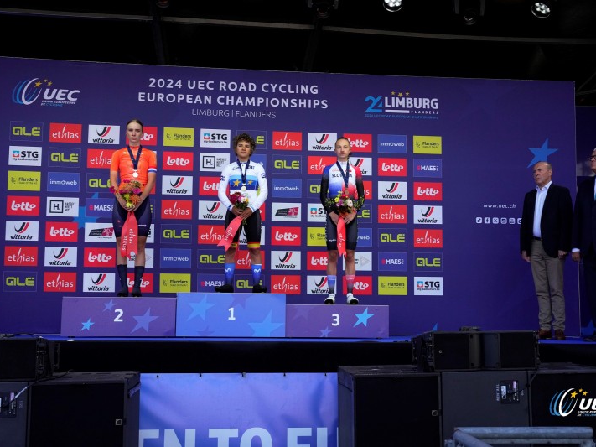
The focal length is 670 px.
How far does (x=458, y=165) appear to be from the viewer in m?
7.90

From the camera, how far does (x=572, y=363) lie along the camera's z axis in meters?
4.70

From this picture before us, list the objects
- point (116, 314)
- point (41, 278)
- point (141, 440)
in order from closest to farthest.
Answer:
point (141, 440) → point (116, 314) → point (41, 278)

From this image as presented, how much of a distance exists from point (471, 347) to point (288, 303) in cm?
386

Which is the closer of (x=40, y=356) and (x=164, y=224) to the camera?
(x=40, y=356)

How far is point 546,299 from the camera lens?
6.20 m

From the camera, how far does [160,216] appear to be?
753 cm

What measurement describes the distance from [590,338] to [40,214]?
18.7ft

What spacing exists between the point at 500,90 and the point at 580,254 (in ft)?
9.15

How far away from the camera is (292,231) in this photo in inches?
303

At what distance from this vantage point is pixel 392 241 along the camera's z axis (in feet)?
25.3

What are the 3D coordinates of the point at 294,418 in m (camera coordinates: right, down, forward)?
(-0.02, 1.34, 4.56)

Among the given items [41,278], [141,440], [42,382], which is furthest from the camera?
[41,278]

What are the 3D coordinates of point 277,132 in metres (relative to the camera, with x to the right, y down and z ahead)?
(-0.24, -1.07, 7.80)

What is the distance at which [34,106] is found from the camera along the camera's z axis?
7.50 m

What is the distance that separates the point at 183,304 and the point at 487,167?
4338 millimetres

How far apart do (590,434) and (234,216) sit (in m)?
4.10

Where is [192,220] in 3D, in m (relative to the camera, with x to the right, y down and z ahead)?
(-1.19, -0.04, 7.56)

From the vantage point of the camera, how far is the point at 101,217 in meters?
7.44

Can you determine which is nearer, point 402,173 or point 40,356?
point 40,356

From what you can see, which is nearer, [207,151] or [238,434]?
[238,434]

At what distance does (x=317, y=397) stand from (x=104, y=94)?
15.2 feet

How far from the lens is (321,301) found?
7496mm
